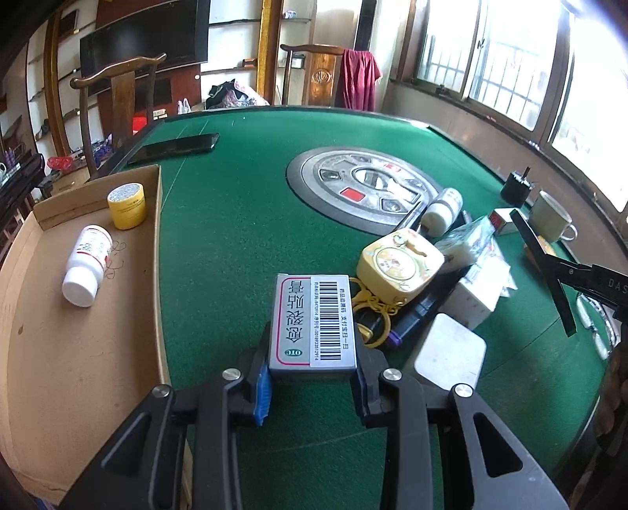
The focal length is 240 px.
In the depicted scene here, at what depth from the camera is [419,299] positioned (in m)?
0.158

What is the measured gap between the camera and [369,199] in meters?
0.261

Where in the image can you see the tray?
[79, 334]

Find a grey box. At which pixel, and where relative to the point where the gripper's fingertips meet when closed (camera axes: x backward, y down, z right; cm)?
(314, 321), offset (3.8, -1.3, 0.1)

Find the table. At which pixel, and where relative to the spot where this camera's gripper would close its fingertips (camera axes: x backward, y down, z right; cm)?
(243,235), offset (-7.4, -6.1, -5.9)

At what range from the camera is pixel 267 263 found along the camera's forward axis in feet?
0.611

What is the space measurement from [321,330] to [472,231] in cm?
15.5

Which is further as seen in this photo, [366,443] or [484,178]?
[484,178]

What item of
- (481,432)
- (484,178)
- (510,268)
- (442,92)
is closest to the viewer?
(481,432)

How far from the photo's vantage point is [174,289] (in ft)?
0.524

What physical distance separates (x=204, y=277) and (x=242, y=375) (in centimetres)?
11.6

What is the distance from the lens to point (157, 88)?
1.340 meters

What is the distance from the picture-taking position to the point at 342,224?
229 millimetres

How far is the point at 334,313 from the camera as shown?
0.095 meters

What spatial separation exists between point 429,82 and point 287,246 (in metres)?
2.024

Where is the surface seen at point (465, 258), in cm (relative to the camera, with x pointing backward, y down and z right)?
(-15.1, -0.5, 11.3)

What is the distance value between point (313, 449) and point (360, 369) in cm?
6.8

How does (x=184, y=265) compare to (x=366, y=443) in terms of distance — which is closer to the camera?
(x=366, y=443)

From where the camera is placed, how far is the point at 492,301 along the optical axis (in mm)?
136

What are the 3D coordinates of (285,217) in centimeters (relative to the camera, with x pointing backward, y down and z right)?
(-22.7, -4.5, -2.5)
